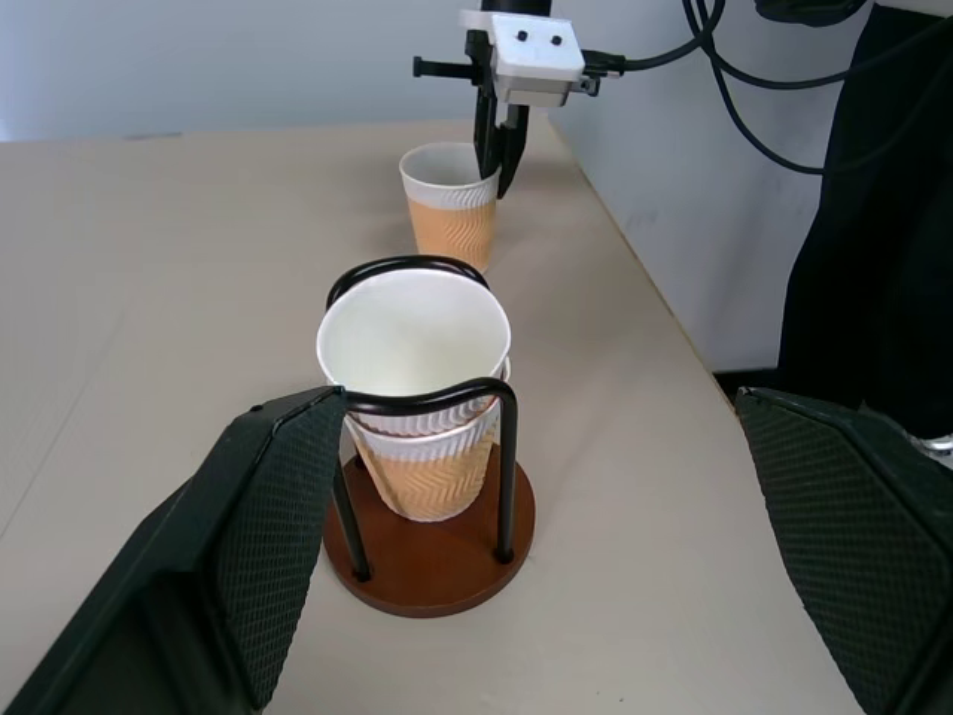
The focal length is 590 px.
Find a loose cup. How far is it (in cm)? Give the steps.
Position in the image: (450, 209)
Opposite edges: (406, 200), (495, 208)
Size in pixels = √((495 − 406)² + (208 − 200)²) = 89 px
Actual size ≈ 6.2 cm
Depth = focal length × actual size / size in pixels = 590 × 6.2 / 89 = 41.1 cm
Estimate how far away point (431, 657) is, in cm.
24.2
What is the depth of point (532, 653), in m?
0.245
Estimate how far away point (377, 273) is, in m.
0.236
